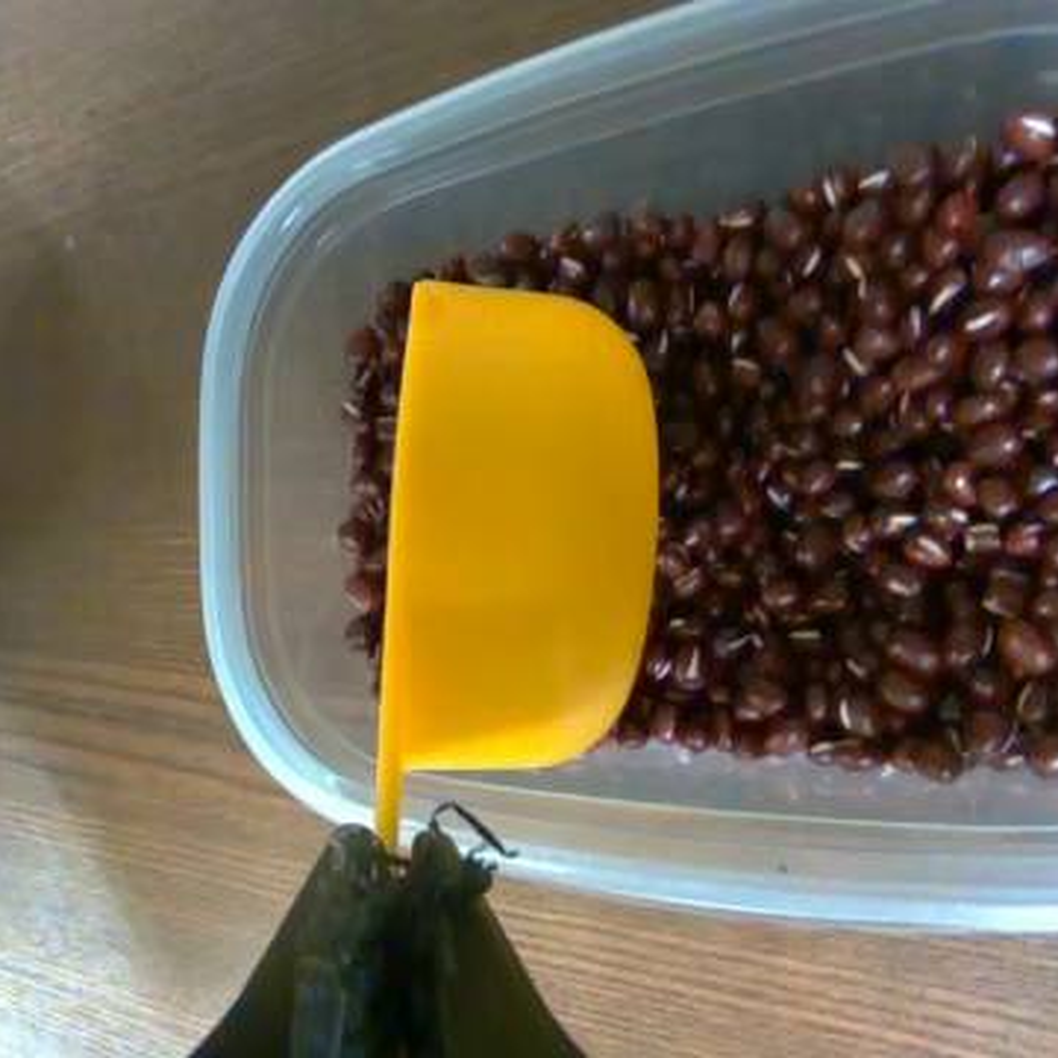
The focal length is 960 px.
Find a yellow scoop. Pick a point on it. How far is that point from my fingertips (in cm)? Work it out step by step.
Where the fingertips would meet: at (401, 878), depth: about 9.5 cm
Yellow scoop: at (524, 468), depth: about 10.3 cm
Ahead = object depth - fingertip depth = 10.3 - 9.5 = 0.8 cm
Right of the fingertips: about 1.3 cm
Down from the fingertips: about -4.1 cm
Total distance = sqrt(ahead^2 + right^2 + down^2) = sqrt(0.8^2 + 1.3^2 + (-4.1)^2) = 4.4 cm
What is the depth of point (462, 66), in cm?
23.4
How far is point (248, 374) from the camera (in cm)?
17.0
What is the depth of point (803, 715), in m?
0.150
